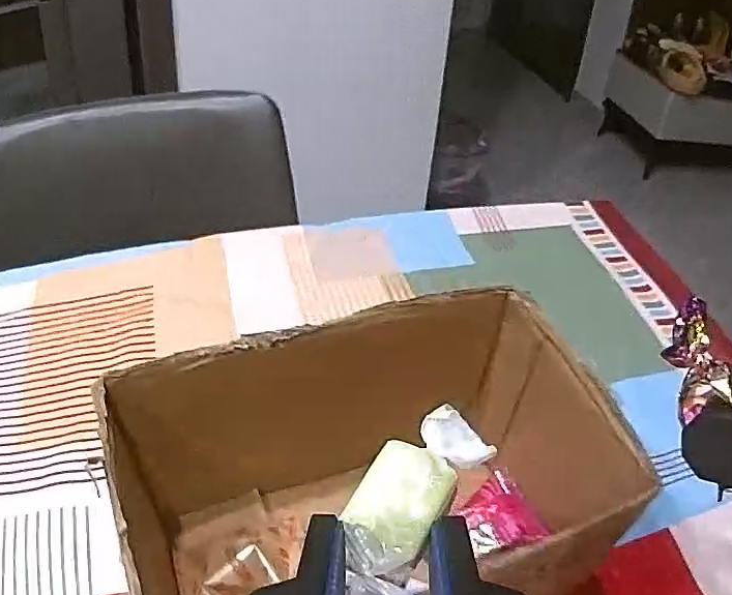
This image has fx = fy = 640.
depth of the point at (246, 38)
48.8 inches.
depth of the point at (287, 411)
13.8 inches.
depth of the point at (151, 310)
21.3 inches.
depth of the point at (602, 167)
90.8 inches.
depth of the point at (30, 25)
104.4 inches.
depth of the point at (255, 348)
12.2 inches.
